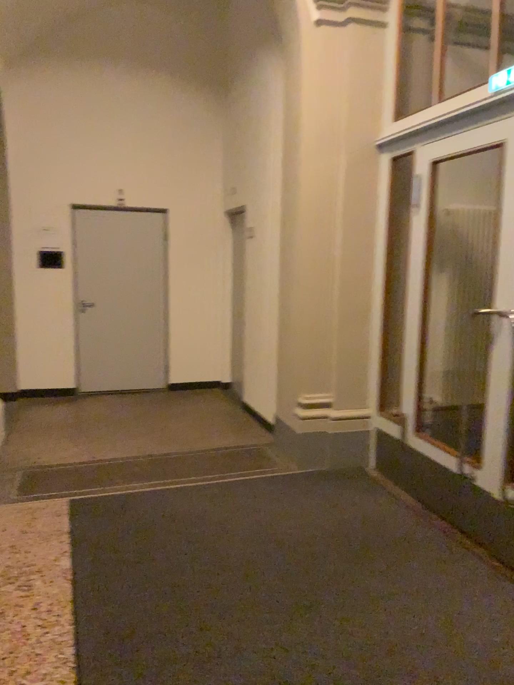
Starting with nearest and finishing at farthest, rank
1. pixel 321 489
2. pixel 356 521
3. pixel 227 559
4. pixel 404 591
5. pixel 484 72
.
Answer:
pixel 404 591 → pixel 227 559 → pixel 356 521 → pixel 321 489 → pixel 484 72

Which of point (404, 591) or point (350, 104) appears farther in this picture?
point (350, 104)

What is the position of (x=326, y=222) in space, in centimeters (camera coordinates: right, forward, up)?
(48, 388, 77)

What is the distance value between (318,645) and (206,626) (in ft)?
1.47

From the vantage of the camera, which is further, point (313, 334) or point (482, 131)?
point (313, 334)

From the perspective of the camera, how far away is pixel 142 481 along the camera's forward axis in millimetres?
3734

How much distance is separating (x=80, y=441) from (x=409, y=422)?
8.50 ft

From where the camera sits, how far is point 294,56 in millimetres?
4164

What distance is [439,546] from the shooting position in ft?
9.72

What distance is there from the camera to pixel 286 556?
284 cm

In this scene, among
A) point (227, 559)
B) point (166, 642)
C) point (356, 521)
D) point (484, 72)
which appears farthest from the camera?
point (484, 72)

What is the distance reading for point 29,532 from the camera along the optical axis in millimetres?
3041

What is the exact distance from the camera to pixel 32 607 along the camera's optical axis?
2.39 metres

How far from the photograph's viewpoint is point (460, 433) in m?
3.95

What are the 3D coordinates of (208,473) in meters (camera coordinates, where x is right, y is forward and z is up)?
(-0.32, 3.93, -0.96)

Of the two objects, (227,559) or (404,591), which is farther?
(227,559)

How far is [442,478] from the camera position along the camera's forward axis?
3307 millimetres

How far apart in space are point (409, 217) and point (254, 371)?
1.88 m

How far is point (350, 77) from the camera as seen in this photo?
12.6ft

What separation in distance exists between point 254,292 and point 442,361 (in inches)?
65.3

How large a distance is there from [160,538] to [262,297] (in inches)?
88.3

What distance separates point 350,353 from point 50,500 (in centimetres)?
222

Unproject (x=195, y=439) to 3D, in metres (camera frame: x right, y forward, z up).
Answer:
(-0.50, 4.73, -0.86)
